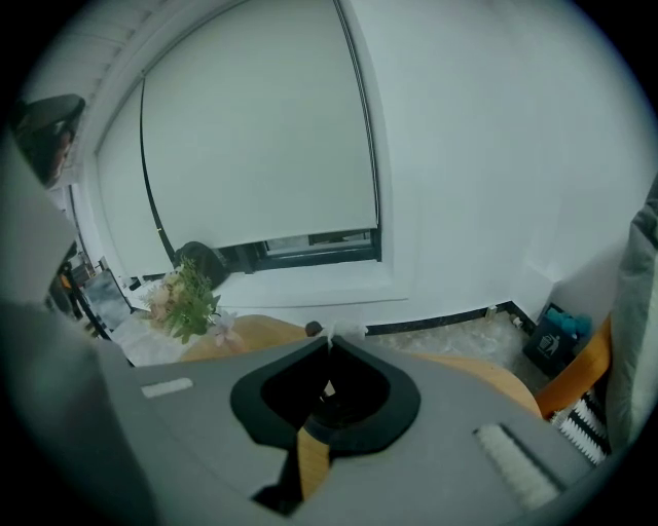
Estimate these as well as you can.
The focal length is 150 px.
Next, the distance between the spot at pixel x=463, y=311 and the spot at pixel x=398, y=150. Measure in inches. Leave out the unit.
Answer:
39.7
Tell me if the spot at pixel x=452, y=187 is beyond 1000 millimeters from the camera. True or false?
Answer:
false
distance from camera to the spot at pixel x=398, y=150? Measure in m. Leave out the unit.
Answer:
0.465
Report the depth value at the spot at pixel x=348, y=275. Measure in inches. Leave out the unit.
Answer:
34.7
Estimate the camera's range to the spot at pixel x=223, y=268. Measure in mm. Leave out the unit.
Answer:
1020
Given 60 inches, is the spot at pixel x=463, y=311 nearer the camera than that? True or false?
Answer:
true
